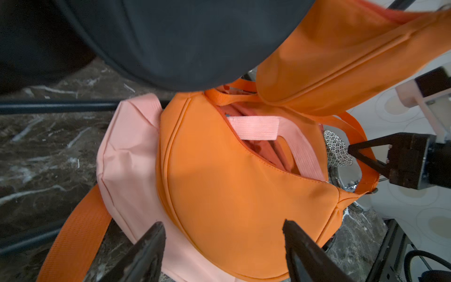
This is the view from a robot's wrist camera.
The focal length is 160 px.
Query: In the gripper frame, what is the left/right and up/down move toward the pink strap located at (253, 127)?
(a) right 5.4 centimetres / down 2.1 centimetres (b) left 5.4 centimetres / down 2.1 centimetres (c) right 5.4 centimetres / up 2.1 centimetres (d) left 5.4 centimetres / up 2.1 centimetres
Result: a
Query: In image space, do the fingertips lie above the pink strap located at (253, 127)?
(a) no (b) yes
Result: a
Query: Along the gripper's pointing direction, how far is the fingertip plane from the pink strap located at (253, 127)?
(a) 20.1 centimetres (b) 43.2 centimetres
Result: a
